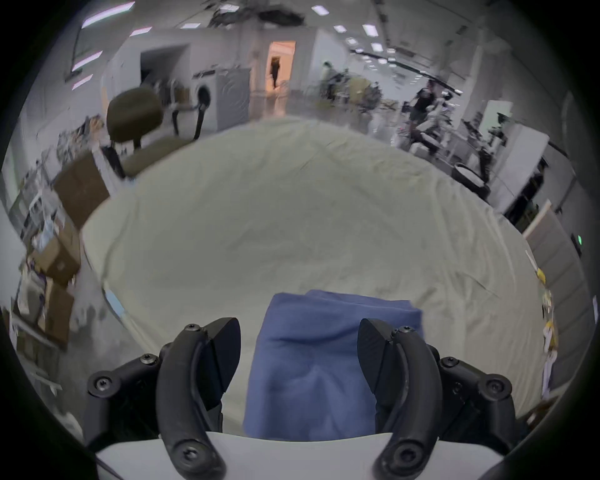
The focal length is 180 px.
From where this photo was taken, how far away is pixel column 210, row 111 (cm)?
I'd say 164 cm.
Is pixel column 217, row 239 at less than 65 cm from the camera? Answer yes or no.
yes
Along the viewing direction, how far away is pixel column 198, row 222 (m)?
About 0.31 m from the camera.
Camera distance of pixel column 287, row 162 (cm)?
49 cm or so.
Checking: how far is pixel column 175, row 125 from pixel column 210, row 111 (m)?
The distance is about 1.27 m.
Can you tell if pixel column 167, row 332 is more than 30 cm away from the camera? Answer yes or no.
no
